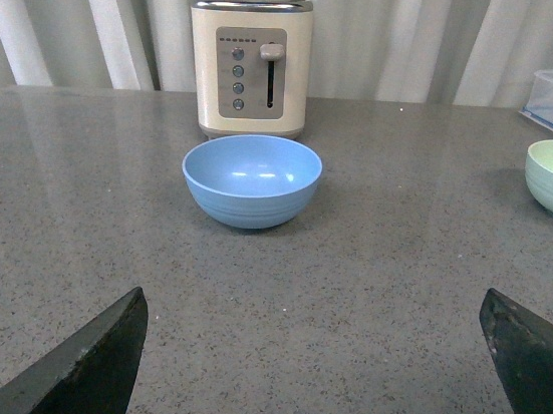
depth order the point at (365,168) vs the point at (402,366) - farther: the point at (365,168)
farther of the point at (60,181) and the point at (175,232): the point at (60,181)
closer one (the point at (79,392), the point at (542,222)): the point at (79,392)
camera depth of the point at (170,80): 770 millimeters
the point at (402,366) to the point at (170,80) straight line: 680 millimeters
